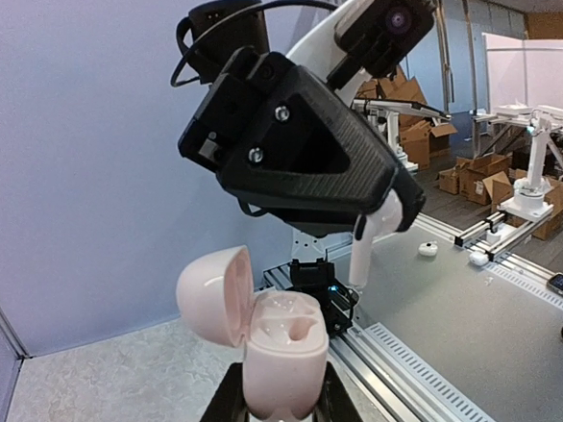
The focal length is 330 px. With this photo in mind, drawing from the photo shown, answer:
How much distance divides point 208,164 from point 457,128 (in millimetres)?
5416

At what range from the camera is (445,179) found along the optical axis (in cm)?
316.9

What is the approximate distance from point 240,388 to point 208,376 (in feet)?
1.83

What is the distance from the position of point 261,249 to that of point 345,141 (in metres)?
0.76

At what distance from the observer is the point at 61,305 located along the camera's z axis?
0.67 metres

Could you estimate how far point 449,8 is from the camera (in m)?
3.95

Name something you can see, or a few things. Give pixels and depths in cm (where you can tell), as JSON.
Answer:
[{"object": "earbud", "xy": [368, 242]}, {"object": "case", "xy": [284, 361], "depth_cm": 6.4}]

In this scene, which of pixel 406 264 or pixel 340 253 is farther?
pixel 340 253

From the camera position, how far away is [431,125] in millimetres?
4015

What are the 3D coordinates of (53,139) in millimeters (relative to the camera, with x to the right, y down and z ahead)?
(-488, -151, 571)

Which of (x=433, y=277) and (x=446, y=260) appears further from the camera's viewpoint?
(x=446, y=260)

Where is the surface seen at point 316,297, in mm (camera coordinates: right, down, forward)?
(73, 179, 658)

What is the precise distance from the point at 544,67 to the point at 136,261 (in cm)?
415.5

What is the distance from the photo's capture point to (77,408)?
47.7 centimetres

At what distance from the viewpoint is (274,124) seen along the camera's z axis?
131 mm

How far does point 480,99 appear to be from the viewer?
4.56 metres

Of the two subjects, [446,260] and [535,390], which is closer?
[535,390]

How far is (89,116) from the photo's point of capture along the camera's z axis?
592mm
